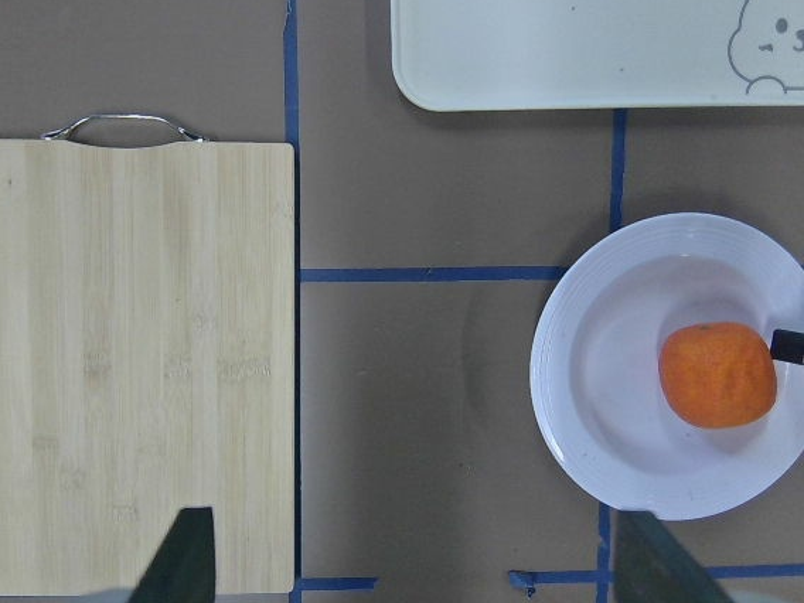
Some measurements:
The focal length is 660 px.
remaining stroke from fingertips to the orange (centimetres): 27.3
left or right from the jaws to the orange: right
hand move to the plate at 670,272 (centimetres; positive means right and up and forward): [+21.3, +4.1, +32.2]
